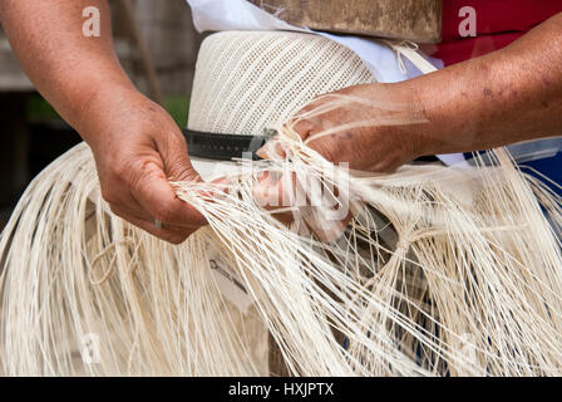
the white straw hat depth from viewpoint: 98 centimeters
